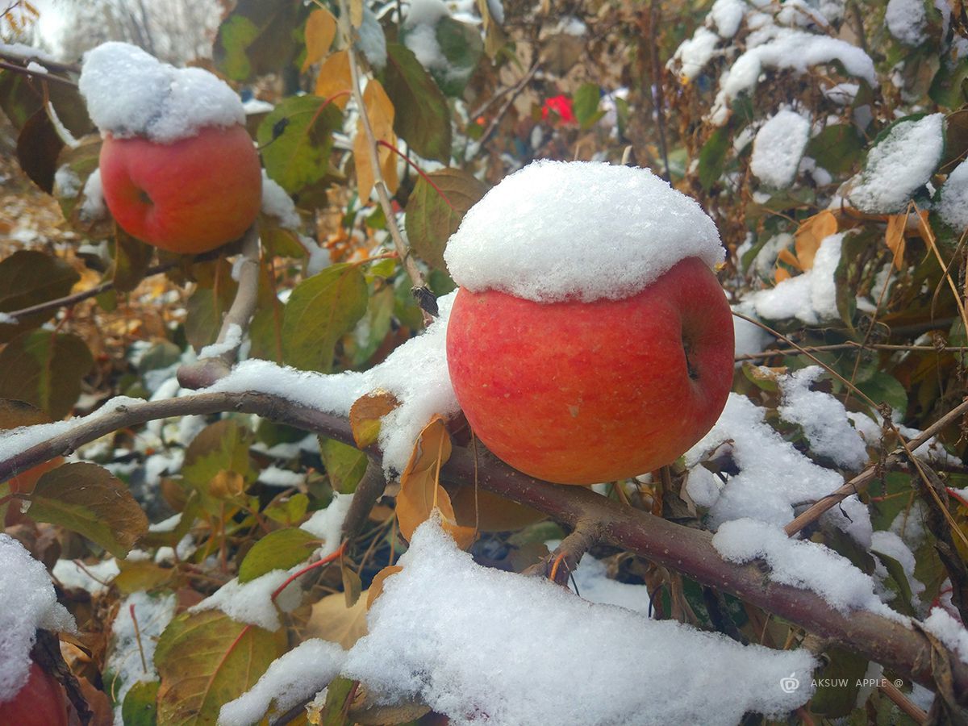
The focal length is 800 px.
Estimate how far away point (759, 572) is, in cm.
20.2
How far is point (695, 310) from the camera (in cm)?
21.5
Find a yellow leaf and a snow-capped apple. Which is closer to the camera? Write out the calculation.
Yellow leaf: at (429, 486), depth: about 22.5 cm
Snow-capped apple: at (586, 321), depth: about 20.0 cm
Compare the depths: 20.0 < 22.5
Closer to the camera: snow-capped apple
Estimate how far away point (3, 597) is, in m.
0.205
